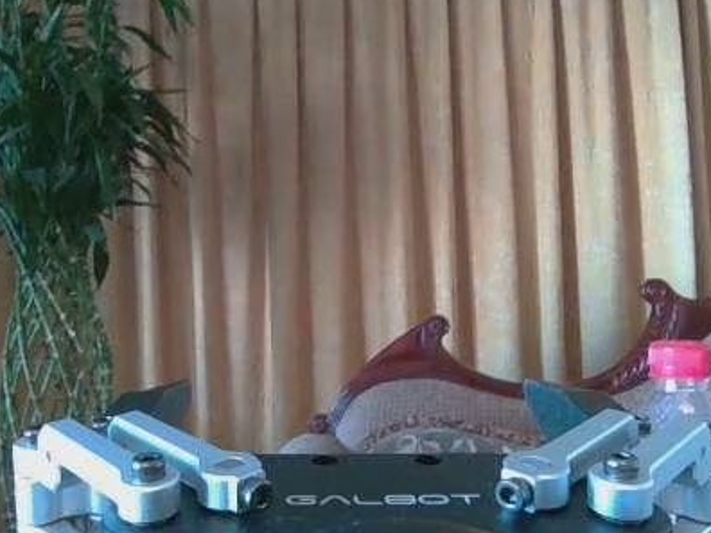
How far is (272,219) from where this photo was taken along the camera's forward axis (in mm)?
2504

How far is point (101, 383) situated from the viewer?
1901 millimetres

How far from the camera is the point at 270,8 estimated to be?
2.48 metres

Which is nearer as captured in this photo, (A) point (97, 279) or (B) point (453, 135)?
(A) point (97, 279)

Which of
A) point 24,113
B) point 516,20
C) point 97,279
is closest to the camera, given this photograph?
point 24,113

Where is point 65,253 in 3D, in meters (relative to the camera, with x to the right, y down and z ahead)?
(-0.783, -0.034, 1.871)

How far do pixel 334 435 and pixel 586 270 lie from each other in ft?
3.41

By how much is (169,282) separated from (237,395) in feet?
1.57

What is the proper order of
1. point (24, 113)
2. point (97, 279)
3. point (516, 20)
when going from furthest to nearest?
point (516, 20)
point (97, 279)
point (24, 113)

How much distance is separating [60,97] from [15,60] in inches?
5.49

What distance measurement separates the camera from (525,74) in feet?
7.80

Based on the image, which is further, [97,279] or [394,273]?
[394,273]

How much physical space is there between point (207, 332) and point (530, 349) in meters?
1.12

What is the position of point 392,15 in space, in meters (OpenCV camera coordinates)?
(0.127, -0.877, 2.429)

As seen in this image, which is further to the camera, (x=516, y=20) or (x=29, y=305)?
(x=516, y=20)

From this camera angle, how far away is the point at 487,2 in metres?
2.38

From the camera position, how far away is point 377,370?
1.89m

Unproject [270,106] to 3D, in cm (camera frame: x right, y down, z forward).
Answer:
(-30.7, -57.2, 249.2)

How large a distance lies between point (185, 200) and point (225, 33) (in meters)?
0.62

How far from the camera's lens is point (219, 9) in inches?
98.67

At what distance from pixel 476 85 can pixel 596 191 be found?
53.2cm

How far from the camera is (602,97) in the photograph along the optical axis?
2335 mm

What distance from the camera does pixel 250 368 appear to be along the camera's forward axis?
254.1cm
